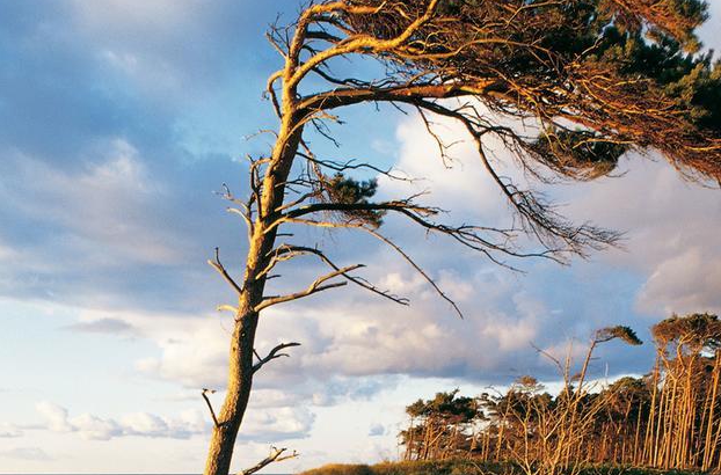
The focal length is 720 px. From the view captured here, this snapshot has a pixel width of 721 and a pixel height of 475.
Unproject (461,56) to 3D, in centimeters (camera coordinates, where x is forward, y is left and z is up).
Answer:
(813, -115, 204)

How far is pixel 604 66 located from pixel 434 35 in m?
1.90

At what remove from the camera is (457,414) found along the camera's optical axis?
158 ft

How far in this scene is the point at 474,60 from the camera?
26.6ft

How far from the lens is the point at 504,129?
8.72 metres

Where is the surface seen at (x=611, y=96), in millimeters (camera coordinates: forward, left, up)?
(7859, -2792, 1569)

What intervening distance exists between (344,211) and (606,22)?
3.86 meters

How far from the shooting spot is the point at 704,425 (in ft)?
188

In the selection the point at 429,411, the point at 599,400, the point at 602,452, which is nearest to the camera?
the point at 599,400

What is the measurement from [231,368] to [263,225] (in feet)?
5.40

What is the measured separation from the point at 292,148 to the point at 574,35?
3.58 metres

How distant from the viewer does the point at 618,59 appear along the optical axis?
798 cm

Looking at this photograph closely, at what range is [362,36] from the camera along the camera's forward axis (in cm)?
858

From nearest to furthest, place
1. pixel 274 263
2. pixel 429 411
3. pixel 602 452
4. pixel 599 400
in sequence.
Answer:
pixel 599 400 < pixel 274 263 < pixel 429 411 < pixel 602 452

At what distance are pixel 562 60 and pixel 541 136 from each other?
1.08m

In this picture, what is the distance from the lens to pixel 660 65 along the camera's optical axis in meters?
8.49

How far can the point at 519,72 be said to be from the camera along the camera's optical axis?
27.1 feet

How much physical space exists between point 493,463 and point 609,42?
22.8m

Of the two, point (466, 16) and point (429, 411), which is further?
point (429, 411)

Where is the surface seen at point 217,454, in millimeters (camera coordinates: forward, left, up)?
(7614, 1484, -2274)

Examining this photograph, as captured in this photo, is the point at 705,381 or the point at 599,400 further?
the point at 705,381

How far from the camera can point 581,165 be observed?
886cm

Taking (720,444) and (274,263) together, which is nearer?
(274,263)
